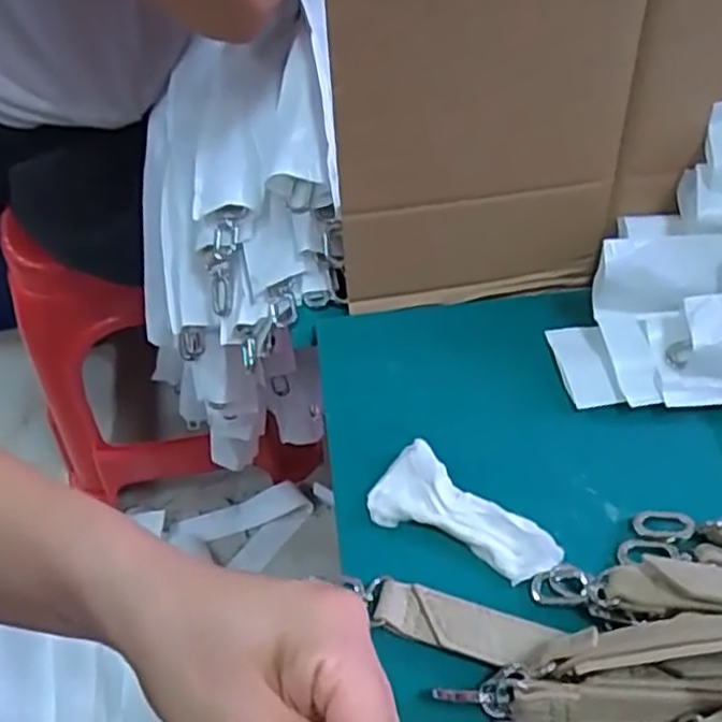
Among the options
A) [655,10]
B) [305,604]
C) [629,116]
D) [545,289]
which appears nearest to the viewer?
[305,604]

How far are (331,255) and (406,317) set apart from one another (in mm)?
67

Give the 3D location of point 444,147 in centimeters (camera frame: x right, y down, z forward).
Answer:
(4.6, -11.9, 42.5)

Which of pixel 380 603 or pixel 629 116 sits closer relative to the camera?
pixel 380 603

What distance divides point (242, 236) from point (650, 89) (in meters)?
0.282

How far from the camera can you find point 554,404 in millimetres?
439

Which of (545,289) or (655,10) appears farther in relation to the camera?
(545,289)

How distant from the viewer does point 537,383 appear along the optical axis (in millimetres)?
445

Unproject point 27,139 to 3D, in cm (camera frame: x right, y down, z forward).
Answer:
(-32.6, -21.6, 74.2)

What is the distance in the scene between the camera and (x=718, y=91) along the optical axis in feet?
1.405

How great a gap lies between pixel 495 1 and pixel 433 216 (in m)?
0.122

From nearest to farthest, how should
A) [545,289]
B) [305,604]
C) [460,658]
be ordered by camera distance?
[305,604] < [460,658] < [545,289]

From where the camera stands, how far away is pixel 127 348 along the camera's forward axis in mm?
1312

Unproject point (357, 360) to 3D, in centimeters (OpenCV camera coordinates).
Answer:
(-0.2, 0.0, 46.5)

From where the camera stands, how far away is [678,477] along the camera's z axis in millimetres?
410

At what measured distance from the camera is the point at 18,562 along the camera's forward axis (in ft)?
0.949

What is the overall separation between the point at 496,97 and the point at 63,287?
2.172ft

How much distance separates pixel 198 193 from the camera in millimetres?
535

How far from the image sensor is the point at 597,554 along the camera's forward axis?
0.388 m

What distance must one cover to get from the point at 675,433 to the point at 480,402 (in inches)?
4.27

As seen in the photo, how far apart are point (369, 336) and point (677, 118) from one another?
0.219 m

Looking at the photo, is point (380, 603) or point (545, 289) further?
point (545, 289)

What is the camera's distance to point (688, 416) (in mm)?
430
